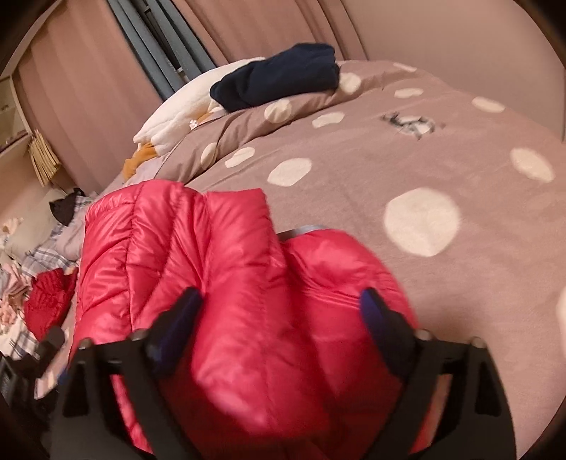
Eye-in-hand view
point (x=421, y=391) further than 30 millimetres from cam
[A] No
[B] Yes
B
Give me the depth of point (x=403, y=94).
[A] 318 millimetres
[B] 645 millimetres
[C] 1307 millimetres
A
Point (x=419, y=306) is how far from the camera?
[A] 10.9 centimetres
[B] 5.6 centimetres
A
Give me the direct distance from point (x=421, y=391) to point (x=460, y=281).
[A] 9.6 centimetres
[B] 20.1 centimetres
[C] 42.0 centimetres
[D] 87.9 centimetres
A
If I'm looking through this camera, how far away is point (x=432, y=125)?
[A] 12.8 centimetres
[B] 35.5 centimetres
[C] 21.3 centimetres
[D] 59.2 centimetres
C
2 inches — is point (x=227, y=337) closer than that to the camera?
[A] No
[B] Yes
A
